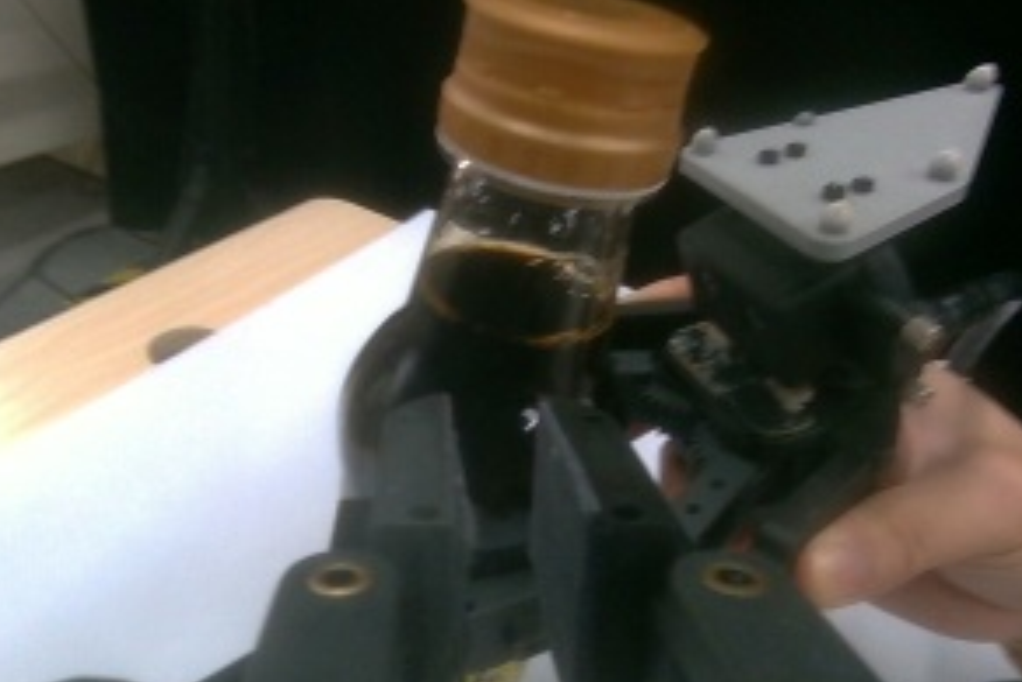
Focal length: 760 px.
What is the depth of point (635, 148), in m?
0.118
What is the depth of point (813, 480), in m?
0.168
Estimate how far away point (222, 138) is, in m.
1.368
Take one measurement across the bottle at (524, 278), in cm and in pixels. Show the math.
Real size ≈ 3.6 cm
Edge pixels: (425, 247), (612, 306)
Apparent size = sqrt((612 - 425)^2 + (306 - 247)^2) = 196 px
